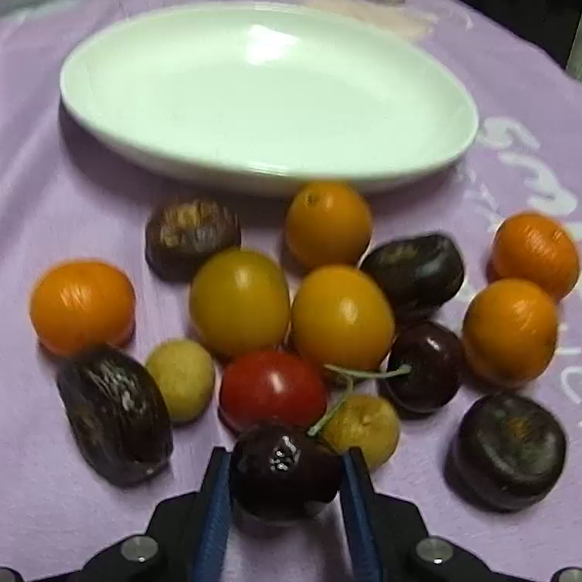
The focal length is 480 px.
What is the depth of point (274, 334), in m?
0.15
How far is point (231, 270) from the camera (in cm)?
15.3
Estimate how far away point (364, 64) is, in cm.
31.9
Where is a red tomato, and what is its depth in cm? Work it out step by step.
Pixel: (265, 383)
Opposite edges: (219, 393), (326, 385)
Apparent size = √((326 - 219)² + (393 - 385)²) = 107 px
Real size ≈ 3.2 cm
Depth = focal length · real size / apparent size = 480 · 3.2 / 107 = 14.4 cm
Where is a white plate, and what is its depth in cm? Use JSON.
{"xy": [260, 97], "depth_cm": 27.6}
